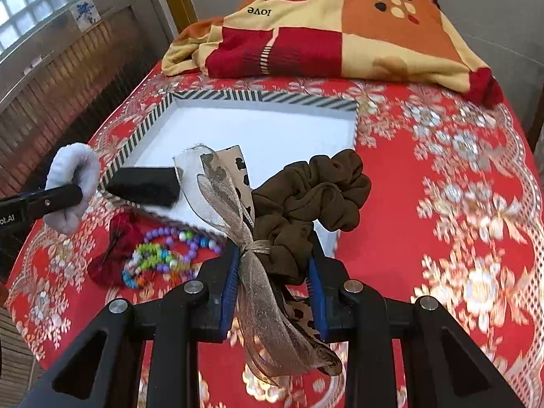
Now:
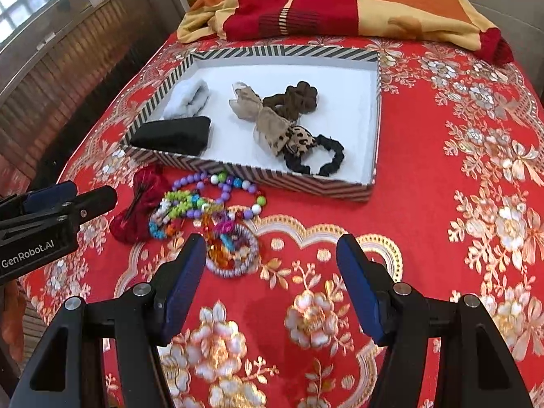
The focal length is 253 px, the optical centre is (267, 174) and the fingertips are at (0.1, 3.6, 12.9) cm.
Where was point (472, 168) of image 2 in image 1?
[445, 230]
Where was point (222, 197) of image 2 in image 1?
[189, 255]
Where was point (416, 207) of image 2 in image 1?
[379, 275]
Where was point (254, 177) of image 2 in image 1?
[219, 240]
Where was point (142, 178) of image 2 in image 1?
[117, 225]
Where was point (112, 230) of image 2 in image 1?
[90, 272]
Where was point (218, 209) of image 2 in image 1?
[185, 267]
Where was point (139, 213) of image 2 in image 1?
[114, 260]
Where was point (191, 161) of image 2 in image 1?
[162, 218]
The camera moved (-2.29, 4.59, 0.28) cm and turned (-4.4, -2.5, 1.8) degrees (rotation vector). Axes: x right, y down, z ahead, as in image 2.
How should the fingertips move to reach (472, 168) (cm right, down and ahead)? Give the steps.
Same point in image 1: (445, 230)
Lens distortion: too large to triangulate
Depth ≈ 21.8 cm
Right of the camera ≈ 23.4 cm
Down from the camera ≈ -0.6 cm
Offset = (right, down, depth) - fingertips = (23.4, -0.6, 21.8) - (0.1, 3.6, 12.9) = (23.3, -4.2, 8.9) cm
Would the fingertips close on that exact spot? no
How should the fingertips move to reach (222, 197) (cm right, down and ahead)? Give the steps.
Same point in image 1: (189, 255)
Lens distortion: too large to triangulate
Depth ≈ 26.4 cm
Right of the camera = (x - centre x) * depth / focal length = (222 - 267) * 26.4 / 253 = -4.7 cm
Down from the camera = (y - centre y) * depth / focal length = (197 - 174) * 26.4 / 253 = 2.4 cm
Offset = (right, down, depth) - fingertips = (-4.7, 2.4, 26.4) - (0.1, 3.6, 12.9) = (-4.8, -1.2, 13.5) cm
Would the fingertips close on that exact spot? no
